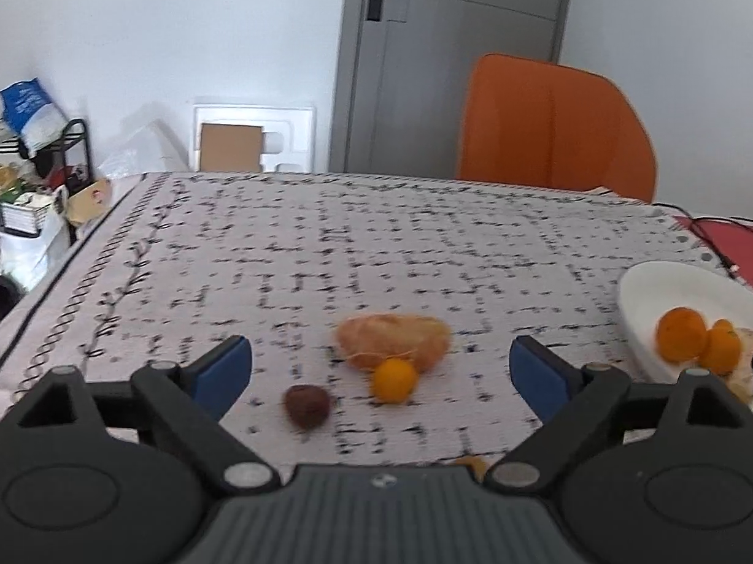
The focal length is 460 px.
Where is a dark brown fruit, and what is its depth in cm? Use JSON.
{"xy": [305, 406], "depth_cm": 21.4}
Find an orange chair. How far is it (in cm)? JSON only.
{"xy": [556, 125], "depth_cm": 84.9}
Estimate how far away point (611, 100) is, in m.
0.850
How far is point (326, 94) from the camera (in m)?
1.655
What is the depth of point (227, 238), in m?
0.377
